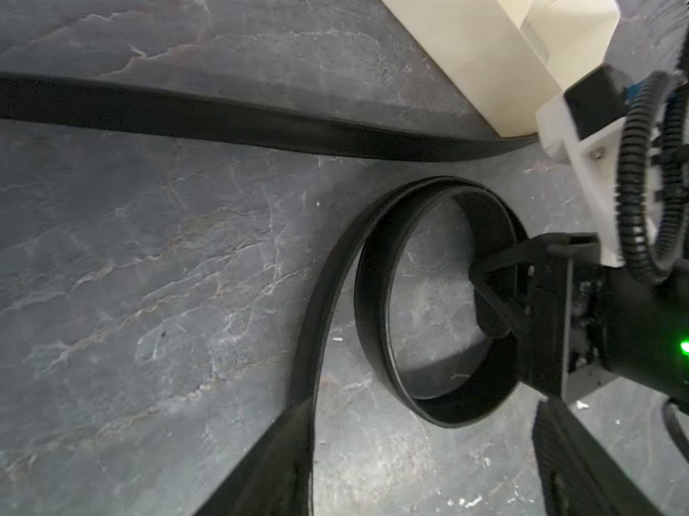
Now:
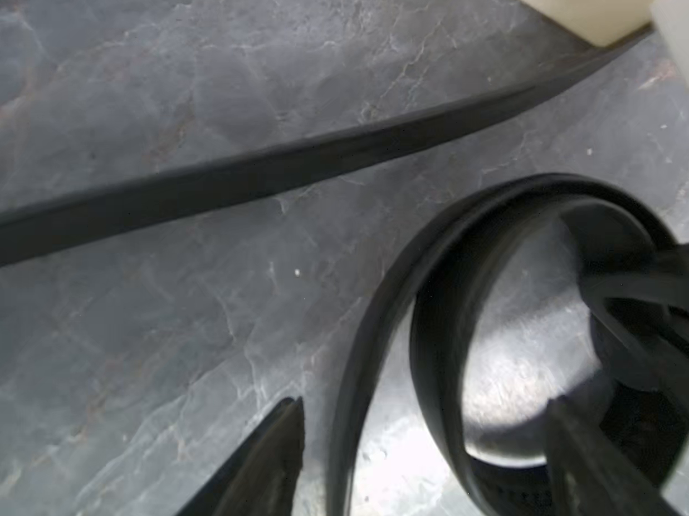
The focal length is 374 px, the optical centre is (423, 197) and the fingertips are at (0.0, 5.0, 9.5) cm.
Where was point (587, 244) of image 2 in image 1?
[479, 241]
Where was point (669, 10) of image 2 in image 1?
[541, 116]
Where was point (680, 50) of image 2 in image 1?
[543, 132]
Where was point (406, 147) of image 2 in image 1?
[398, 152]
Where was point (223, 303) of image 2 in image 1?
[270, 206]
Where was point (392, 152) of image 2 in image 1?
[390, 153]
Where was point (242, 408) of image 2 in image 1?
[264, 277]
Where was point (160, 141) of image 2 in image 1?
[261, 99]
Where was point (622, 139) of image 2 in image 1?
[510, 196]
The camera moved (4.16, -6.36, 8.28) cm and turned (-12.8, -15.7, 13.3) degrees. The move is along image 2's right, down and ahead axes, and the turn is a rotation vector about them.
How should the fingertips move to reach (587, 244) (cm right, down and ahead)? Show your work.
In image 1: (479, 241)
Lens distortion: small
Corrected for the turn = (479, 241) rotated by (12.8, 15.7, -13.3) degrees = (591, 129)
Parallax in y = 129 - 244 = -115 px
Pixels from centre = 129 - 197 = -68 px
Depth = (focal length × move down - pixels from centre × move ahead) / parallax = (374 × (-6.36) - (-68) × 8.28) / (-115) = (-2378.64 - (-563.04)) / (-115) = -1815.6 / (-115) = 15.8 cm
Right of the camera = (x - centre x) × depth / focal length = (587 - 423) × 15.8 / 374 = 6.9 cm
Down from the camera = (y - centre y) × depth / focal length = (244 - 197) × 15.8 / 374 = 2.0 cm
Offset = (right, down, depth) - fingertips = (6.9, 2.0, 15.8) - (0.0, 5.0, 9.5) = (6.9, -3.0, 6.3) cm
If I closed now, would that point be between the fingertips? no
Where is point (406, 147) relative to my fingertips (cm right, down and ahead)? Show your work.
In image 1: (398, 152)
Lens distortion: small
Corrected for the turn = (398, 152) rotated by (12.8, 15.7, -13.3) degrees = (482, 57)
Parallax in y = 57 - 147 = -90 px
Pixels from centre = 57 - 197 = -140 px
Depth = (focal length × move down - pixels from centre × move ahead) / parallax = (374 × (-6.36) - (-140) × 8.28) / (-90) = (-2378.64 - (-1159.2)) / (-90) = -1219.44 / (-90) = 13.5 cm
Right of the camera = (x - centre x) × depth / focal length = (406 - 423) × 13.5 / 374 = -0.6 cm
Down from the camera = (y - centre y) × depth / focal length = (147 - 197) × 13.5 / 374 = -1.8 cm
Offset = (right, down, depth) - fingertips = (-0.6, -1.8, 13.5) - (0.0, 5.0, 9.5) = (-0.6, -6.8, 4.0) cm
If I closed now, would that point be between the fingertips? no
